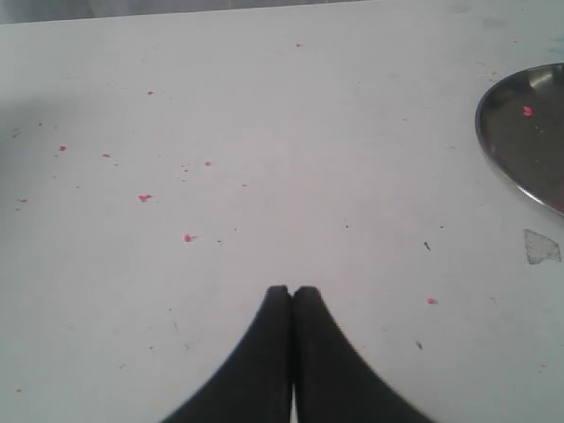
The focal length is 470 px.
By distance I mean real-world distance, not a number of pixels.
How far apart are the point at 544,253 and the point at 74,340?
0.286 m

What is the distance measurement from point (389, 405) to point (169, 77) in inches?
19.39

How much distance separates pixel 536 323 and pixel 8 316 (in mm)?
299

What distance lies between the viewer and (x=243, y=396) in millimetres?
71

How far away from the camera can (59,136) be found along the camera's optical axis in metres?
0.424

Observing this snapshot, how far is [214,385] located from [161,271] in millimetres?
231

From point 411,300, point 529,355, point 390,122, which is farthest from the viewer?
point 390,122

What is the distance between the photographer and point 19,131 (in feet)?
1.416

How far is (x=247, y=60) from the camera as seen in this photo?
53.7 cm

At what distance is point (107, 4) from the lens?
0.708 meters

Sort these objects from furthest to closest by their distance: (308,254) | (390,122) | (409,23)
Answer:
(409,23)
(390,122)
(308,254)

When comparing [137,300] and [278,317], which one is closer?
[278,317]

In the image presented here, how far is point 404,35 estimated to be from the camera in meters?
0.577

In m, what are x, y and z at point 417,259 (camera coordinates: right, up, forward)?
(0.086, -0.030, 0.299)

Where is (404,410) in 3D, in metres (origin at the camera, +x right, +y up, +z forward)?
(0.018, -0.028, 0.068)

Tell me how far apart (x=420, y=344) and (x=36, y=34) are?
62.0cm

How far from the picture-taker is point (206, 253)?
0.308 m

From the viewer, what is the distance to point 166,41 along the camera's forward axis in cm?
58.7

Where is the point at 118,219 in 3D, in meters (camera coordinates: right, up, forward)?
(-0.117, -0.006, 0.336)

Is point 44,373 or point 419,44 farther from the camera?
point 419,44

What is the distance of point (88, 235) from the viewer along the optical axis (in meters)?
0.324

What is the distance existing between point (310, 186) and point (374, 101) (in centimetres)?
14.8
